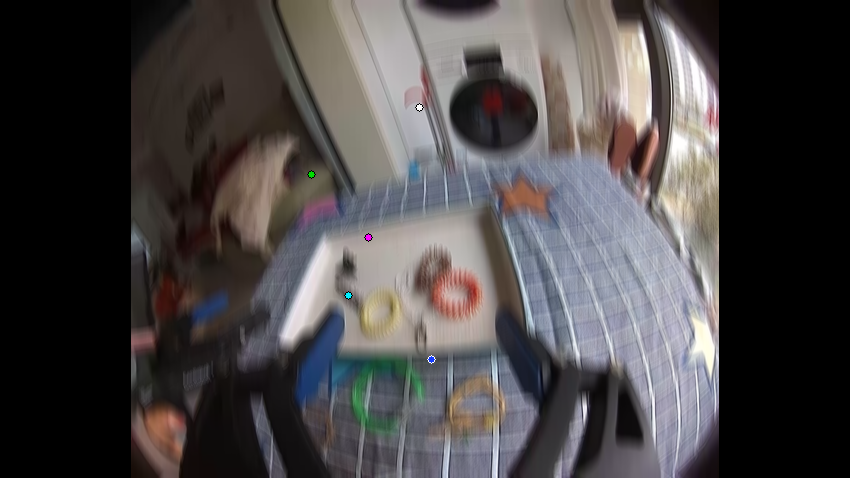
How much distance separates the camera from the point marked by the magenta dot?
371 mm
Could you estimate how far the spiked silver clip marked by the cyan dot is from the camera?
291 mm
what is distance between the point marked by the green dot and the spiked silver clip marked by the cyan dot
1005 mm
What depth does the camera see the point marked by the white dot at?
1095 mm
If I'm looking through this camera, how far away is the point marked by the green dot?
1046 mm
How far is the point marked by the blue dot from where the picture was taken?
201 mm
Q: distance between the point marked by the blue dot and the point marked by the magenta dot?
233 mm
